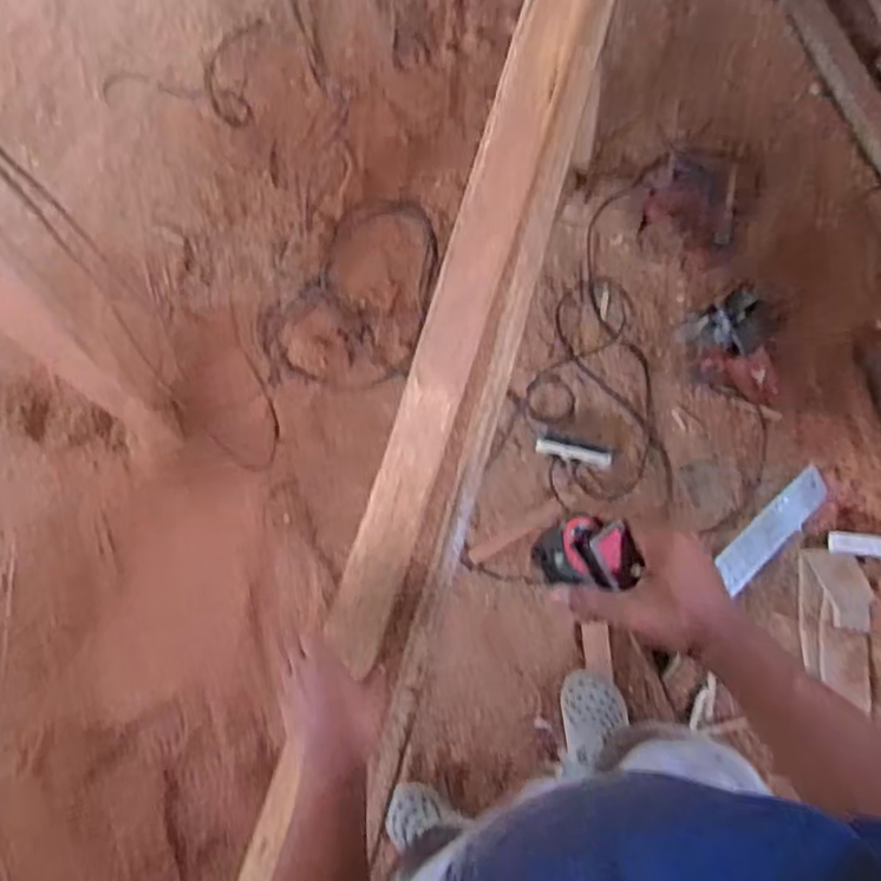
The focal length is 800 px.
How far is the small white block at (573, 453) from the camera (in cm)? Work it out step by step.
Edges: (535, 445), (612, 461)
Real span ≈ 16.6 cm
Span in pixels = √((612 − 535)² + (461 − 445)²) = 79 px
Depth = focal length × real span / span in pixels = 800 × 16.6 / 79 = 168.1 cm
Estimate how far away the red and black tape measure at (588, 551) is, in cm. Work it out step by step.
Edges: (532, 550), (644, 560)
Real span ≈ 9.4 cm
Span in pixels = √((644 − 532)² + (560 − 550)²) = 112 px
Depth = focal length × real span / span in pixels = 800 × 9.4 / 112 = 67.1 cm
